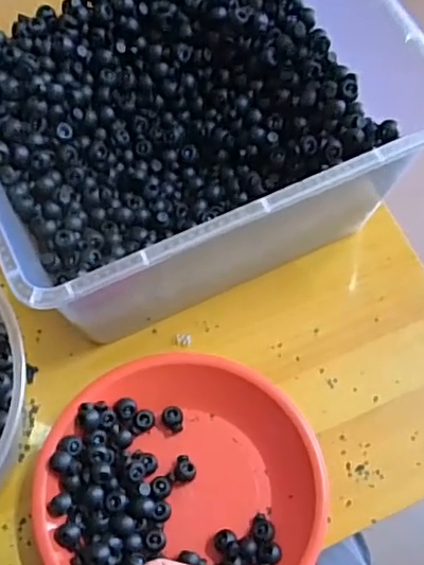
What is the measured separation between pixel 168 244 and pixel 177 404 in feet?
0.50

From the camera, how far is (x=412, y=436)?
450mm

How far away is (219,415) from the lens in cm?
45.5

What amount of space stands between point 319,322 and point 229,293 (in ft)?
0.24

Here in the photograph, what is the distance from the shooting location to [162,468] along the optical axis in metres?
0.44

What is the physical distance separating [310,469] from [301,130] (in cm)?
24.9

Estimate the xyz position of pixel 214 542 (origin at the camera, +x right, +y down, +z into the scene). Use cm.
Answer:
(0.2, 17.9, 40.7)

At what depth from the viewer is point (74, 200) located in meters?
0.49

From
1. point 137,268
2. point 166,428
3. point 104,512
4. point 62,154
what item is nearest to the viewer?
point 137,268

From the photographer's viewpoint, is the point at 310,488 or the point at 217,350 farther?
the point at 217,350

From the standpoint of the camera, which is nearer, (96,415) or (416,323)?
(96,415)

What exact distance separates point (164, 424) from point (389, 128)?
263mm

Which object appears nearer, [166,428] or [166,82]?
[166,428]

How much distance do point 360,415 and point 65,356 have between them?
22.9 cm

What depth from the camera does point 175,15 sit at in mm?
526

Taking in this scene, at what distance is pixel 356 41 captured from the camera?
476mm

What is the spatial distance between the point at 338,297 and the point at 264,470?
5.88 inches

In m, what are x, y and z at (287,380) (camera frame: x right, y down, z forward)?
(0.058, 0.076, 0.470)

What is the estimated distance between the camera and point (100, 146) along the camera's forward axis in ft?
1.69

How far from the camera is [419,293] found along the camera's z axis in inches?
19.72

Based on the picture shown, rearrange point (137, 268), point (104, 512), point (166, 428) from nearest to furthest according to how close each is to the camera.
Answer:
point (137, 268), point (104, 512), point (166, 428)

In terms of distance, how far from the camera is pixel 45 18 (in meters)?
0.52

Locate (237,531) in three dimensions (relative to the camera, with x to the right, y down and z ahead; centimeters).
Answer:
(1.8, 17.6, 41.8)
